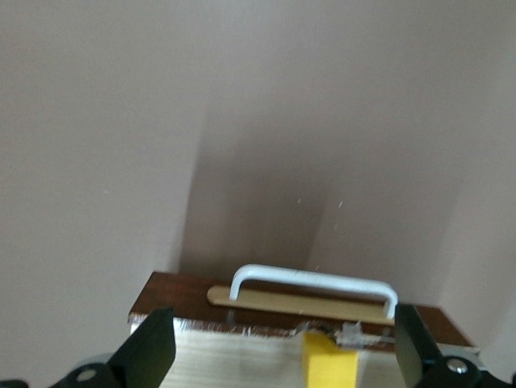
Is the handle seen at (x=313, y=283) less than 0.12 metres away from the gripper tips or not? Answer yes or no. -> no
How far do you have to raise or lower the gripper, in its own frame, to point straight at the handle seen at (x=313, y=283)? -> down by 0.062 metres
